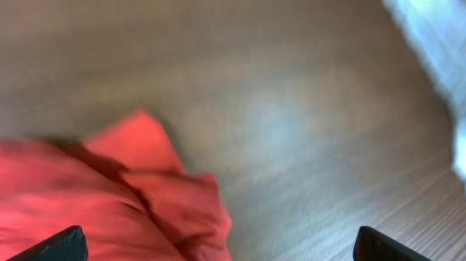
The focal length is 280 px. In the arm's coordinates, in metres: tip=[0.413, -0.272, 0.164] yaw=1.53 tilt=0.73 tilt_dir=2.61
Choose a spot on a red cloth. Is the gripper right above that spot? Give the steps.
Red cloth: at (113, 187)
Going straight down, the gripper lands at: (148, 209)
Offset right in the image ≈ -0.032 m
Offset up in the image ≈ 0.019 m
Image right, in the arm's axes = (cos(yaw), sin(yaw)) = (cos(1.53), sin(1.53)) = (0.041, 0.999)
Image up, in the arm's axes = (-sin(yaw), cos(yaw)) = (-0.999, 0.041)
Move = offset right × image right + offset up × image up = -0.032 × (0.041, 0.999) + 0.019 × (-0.999, 0.041) = (-0.020, -0.031) m
Target = tip + move = (0.413, -0.272) + (-0.020, -0.031) = (0.393, -0.303) m
Length of the move = √((-0.020)² + (-0.031)²) = 0.037 m
Lined up (within 0.02 m)? 0.037 ≥ 0.02, so no
